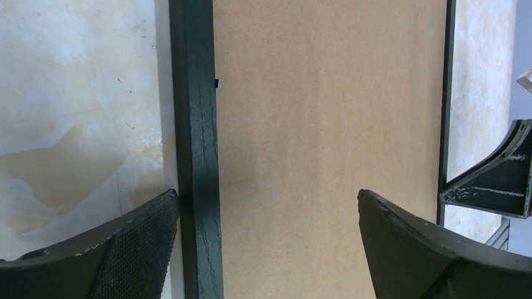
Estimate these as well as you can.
[request] How far does the cardboard seen at column 329, row 53 sit from the gripper fingertips?
[reply] 0.128 m
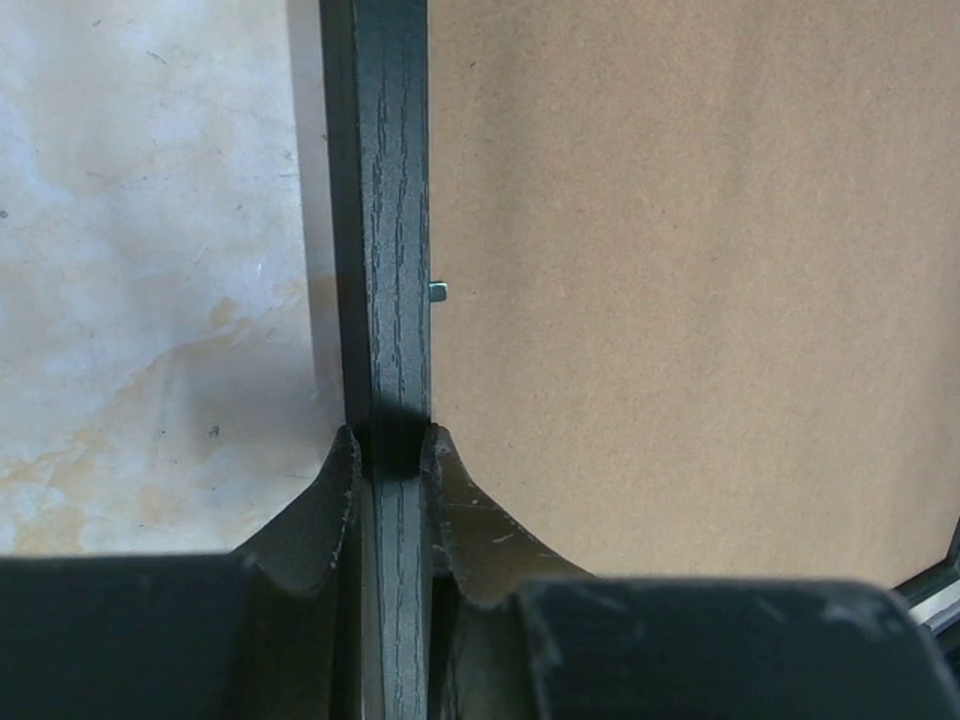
[request] How far does the cardboard seen at column 729, row 168 sit from the gripper fingertips?
[reply] 0.123 m
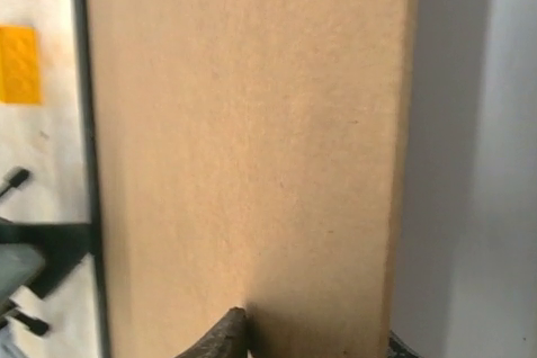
[request] How far does the board seen at column 250, row 68 sit from the gripper fingertips?
[reply] 0.074 m
